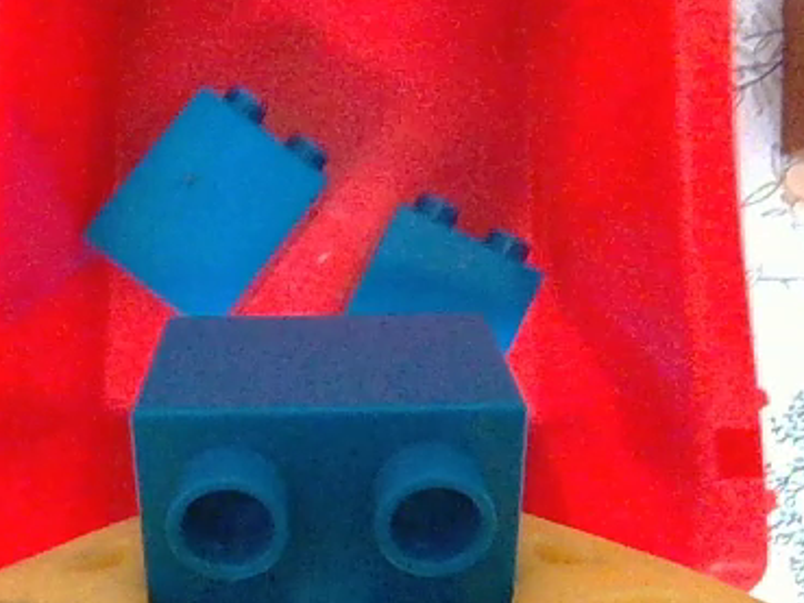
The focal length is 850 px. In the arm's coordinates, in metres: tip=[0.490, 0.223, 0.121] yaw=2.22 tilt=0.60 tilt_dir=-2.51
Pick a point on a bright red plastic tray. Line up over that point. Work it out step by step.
Bright red plastic tray: pixel (709, 151)
Spot straight below the gripper: (326, 560)
Error right in the picture: about 0.058 m
Error up in the picture: about 0.051 m
Picture right, in the arm's axes = (cos(yaw), sin(yaw)) = (cos(2.22), sin(2.22)) = (-0.605, 0.797)
Picture up, in the arm's axes = (-sin(yaw), cos(yaw)) = (-0.797, -0.605)
Move = error right * picture right + error up * picture up = 0.058 * (-0.605, 0.797) + 0.051 * (-0.797, -0.605) = (-0.076, 0.015) m
Target = tip + move = (0.490, 0.223) + (-0.076, 0.015) = (0.414, 0.238) m
Distance to move = sqrt((-0.076)^2 + 0.015^2) = 0.077 m
Lined up already (within 0.02 m)? 0.077 >= 0.02, so no
